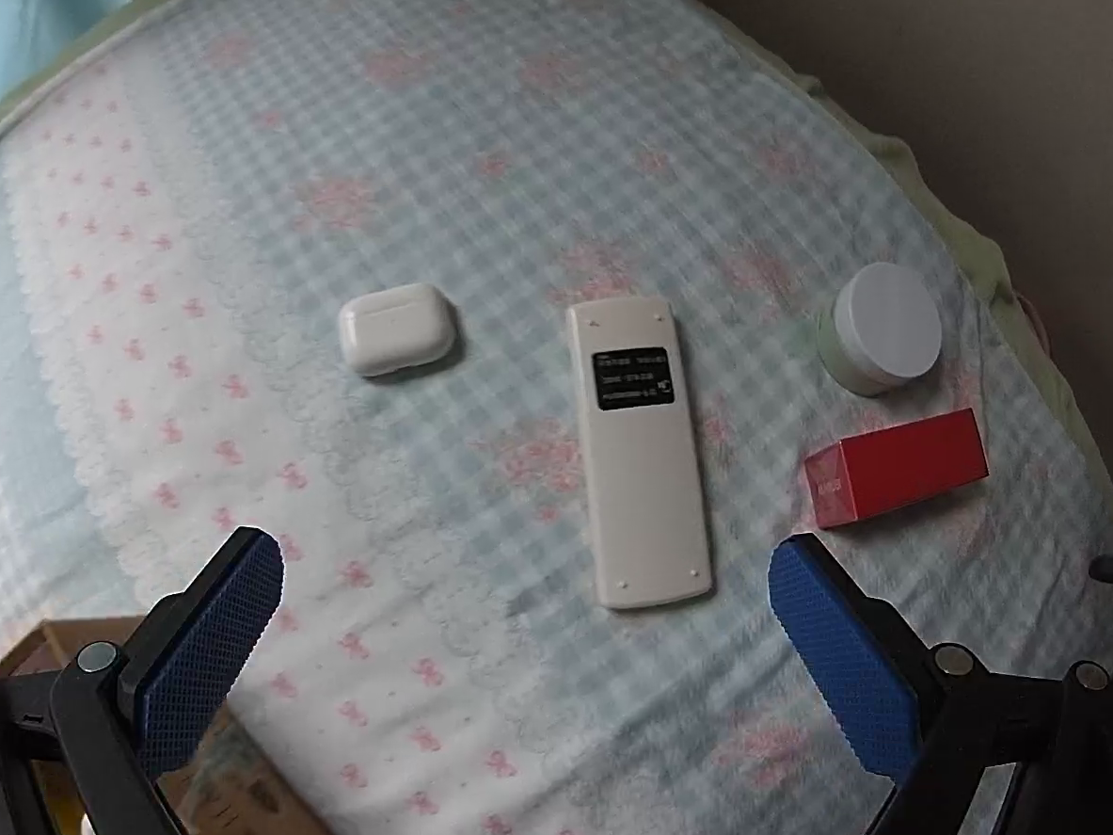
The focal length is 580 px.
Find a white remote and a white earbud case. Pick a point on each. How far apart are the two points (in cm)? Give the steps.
White remote: at (642, 451), depth: about 30.4 cm
White earbud case: at (397, 333), depth: about 32.3 cm
Difference in the image plane: about 15.0 cm
Depth difference = 32.3 - 30.4 = 1.9 cm
Total distance = sqrt(difference in the image plane^2 + depth difference^2) = sqrt(15.0^2 + 1.9^2) = 15.1 cm
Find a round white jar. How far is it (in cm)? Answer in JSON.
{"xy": [884, 341], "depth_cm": 29.1}
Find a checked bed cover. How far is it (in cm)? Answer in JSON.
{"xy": [433, 106], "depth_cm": 39.3}
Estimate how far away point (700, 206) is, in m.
0.36
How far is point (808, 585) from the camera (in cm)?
9.3
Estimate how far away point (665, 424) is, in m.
0.31
